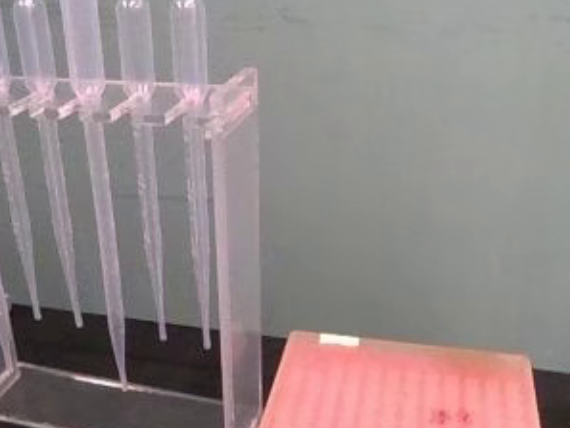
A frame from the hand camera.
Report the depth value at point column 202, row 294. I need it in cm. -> 35.6 cm
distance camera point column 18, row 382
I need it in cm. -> 41.4 cm
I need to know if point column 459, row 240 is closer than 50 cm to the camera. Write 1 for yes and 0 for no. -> 0
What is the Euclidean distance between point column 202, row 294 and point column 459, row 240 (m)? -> 0.438 m
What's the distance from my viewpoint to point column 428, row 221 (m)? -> 0.741 m
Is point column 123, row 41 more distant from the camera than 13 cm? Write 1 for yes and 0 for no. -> 1
